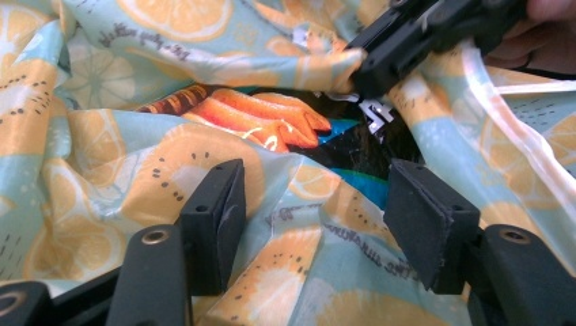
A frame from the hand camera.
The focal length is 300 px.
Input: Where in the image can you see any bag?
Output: x=101, y=136
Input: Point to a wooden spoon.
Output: Not in frame.
